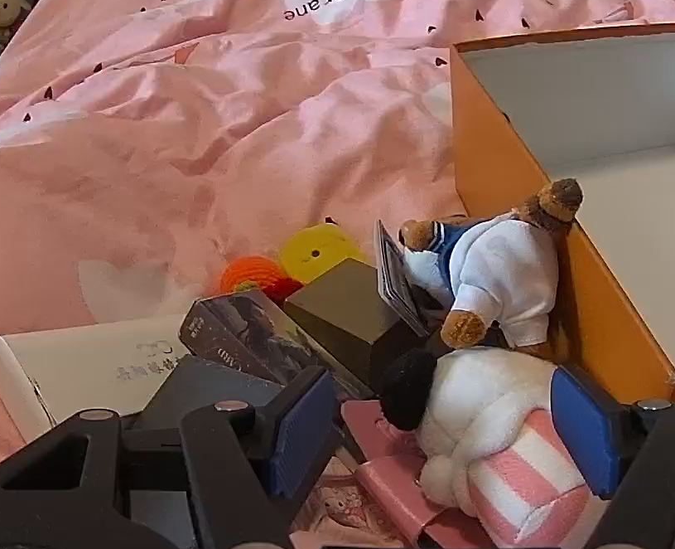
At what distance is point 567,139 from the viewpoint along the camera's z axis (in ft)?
1.494

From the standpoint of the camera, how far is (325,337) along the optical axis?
32.7cm

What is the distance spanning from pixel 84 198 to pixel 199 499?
0.339m

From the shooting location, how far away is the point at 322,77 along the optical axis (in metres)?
0.581

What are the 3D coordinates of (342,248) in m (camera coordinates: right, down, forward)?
(0.003, -0.017, 0.399)

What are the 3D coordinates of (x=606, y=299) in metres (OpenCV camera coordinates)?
(0.099, 0.010, 0.215)

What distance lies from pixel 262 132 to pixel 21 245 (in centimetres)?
24.7

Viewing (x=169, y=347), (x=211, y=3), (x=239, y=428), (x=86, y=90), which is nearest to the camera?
(x=239, y=428)

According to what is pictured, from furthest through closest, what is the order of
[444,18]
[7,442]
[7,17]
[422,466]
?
[7,17] > [444,18] > [422,466] > [7,442]

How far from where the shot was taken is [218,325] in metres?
0.291

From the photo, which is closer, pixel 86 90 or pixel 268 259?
pixel 268 259

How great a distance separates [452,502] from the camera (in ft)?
0.748

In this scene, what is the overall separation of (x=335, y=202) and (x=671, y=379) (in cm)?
30.0

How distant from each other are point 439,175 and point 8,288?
32.0 cm

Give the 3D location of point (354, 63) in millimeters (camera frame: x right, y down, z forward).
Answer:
(14, -212, 602)

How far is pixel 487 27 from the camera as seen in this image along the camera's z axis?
0.656 meters

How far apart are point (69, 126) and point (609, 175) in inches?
16.34

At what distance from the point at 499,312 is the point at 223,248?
0.229m

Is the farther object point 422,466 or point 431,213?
point 431,213

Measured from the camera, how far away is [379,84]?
1.709 ft

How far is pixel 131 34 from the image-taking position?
0.720 m

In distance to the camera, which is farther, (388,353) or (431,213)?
(431,213)

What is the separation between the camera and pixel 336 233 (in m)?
0.409
